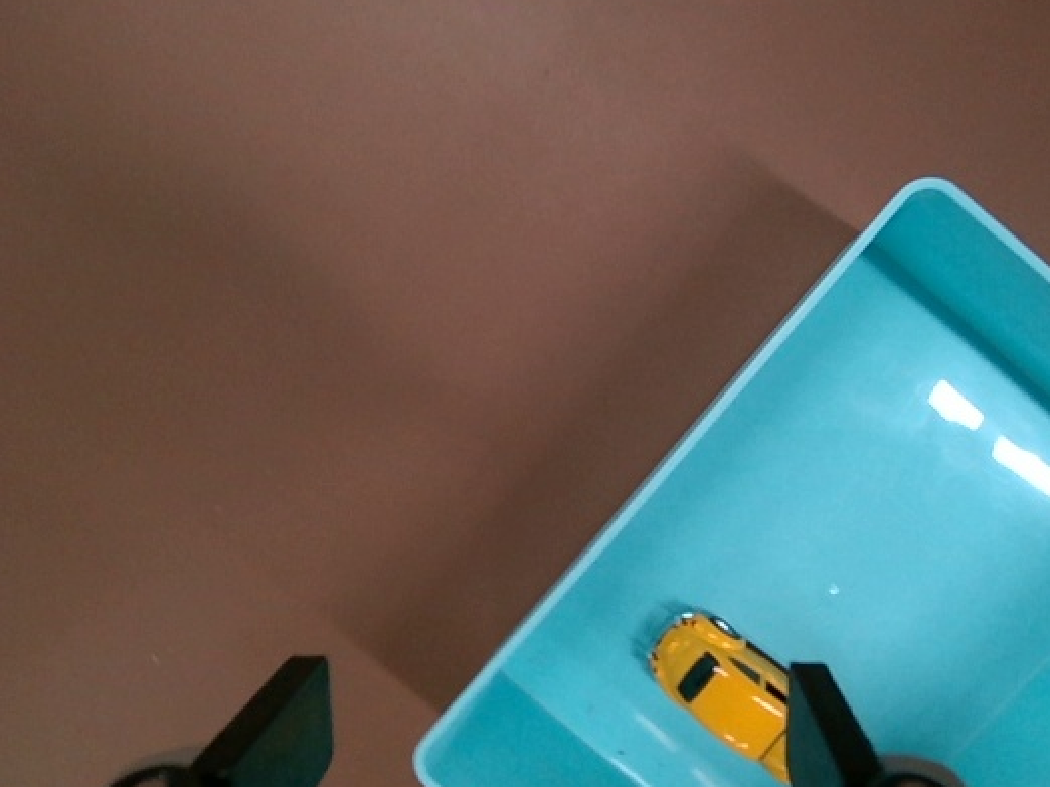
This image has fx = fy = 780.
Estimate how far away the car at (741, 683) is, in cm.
38.6
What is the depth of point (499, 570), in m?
0.42
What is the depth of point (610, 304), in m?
0.40
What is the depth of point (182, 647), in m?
0.43
